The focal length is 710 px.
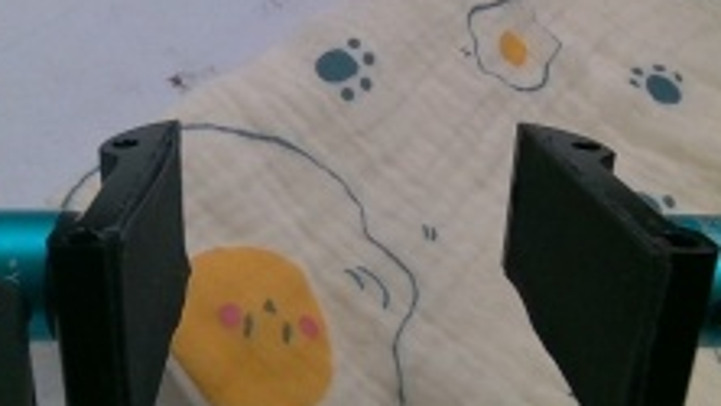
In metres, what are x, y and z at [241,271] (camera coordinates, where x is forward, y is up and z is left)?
(0.146, -0.014, 0.025)

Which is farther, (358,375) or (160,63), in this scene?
(160,63)

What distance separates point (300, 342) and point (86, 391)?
0.235ft

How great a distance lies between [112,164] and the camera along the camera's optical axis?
90 millimetres

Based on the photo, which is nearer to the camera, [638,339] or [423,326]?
[638,339]

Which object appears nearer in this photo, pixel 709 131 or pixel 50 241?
pixel 50 241

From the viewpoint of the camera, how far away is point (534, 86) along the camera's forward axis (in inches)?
7.84

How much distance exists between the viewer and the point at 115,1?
192 millimetres

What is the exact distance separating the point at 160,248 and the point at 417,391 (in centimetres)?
8.1

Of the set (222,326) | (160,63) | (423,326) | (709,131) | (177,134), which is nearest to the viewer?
(177,134)

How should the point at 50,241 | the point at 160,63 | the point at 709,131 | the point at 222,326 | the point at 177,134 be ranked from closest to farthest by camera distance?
1. the point at 50,241
2. the point at 177,134
3. the point at 222,326
4. the point at 160,63
5. the point at 709,131

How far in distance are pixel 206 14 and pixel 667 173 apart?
5.24 inches

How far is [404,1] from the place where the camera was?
7.47 inches

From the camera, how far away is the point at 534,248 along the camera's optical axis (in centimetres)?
10.0

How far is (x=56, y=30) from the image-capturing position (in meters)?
0.182

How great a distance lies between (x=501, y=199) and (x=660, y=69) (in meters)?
0.073

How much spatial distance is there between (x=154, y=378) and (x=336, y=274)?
3.02 inches

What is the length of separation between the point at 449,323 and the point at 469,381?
0.013 metres

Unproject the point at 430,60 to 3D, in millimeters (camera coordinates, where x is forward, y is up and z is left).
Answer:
(187, 38, -18)

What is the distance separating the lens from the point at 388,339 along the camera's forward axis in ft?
0.511

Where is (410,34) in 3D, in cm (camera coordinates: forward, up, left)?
(18.7, 4.5, -1.3)

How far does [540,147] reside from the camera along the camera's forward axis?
0.321 ft

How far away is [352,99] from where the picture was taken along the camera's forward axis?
0.174 m
